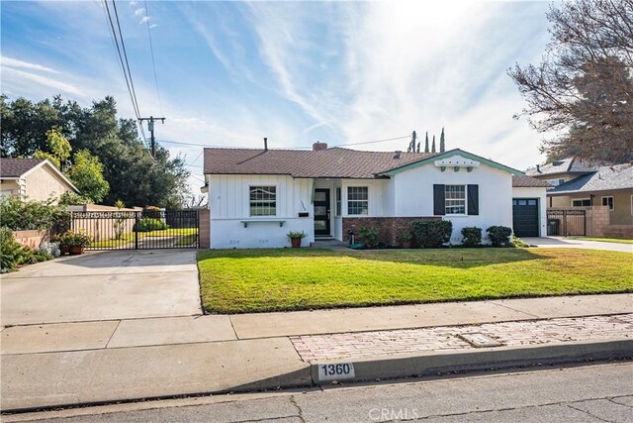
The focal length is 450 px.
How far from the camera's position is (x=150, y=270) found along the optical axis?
1224 cm

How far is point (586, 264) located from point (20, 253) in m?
16.3

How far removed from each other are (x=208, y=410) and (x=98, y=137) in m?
42.3

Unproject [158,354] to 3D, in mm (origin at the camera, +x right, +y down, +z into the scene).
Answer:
(-1986, 1793, 5648)

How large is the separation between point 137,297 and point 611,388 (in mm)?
7884

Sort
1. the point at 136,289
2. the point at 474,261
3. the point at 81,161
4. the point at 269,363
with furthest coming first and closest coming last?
the point at 81,161, the point at 474,261, the point at 136,289, the point at 269,363

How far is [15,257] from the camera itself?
12.7 m

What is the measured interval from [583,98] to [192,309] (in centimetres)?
949

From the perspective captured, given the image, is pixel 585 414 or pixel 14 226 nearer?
pixel 585 414

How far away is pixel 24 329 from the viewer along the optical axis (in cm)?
670

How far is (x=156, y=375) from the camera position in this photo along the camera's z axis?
497 centimetres

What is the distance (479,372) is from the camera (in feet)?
17.7

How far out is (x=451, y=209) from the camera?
64.8 feet

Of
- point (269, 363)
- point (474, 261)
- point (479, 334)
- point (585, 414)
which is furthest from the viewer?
point (474, 261)

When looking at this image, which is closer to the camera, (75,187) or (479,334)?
(479,334)

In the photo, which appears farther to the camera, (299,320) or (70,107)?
(70,107)

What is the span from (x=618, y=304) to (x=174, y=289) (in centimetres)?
887

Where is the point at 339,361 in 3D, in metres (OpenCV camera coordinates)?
(0.27, 1.75, 5.25)

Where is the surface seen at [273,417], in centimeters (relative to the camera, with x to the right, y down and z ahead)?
(-40, 189, 412)

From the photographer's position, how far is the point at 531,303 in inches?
336

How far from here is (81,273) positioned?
462 inches

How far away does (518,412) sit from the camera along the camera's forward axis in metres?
4.19

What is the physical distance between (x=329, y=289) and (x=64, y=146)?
34.2 m
